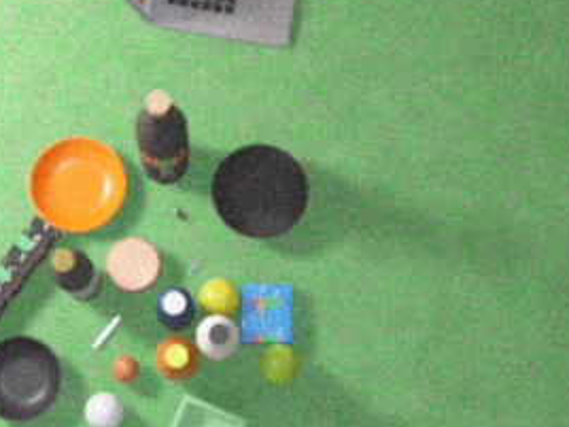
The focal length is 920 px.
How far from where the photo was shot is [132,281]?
138.8 centimetres

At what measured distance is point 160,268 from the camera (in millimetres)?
1401

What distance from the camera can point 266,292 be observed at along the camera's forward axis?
1412 millimetres

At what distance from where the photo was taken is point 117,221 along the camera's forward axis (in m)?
1.439

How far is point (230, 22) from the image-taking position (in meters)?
1.512

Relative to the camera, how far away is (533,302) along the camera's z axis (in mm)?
1477

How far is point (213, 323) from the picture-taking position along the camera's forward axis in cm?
127.4

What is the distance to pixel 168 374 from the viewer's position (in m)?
1.290

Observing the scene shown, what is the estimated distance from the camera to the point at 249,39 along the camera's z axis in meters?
1.509
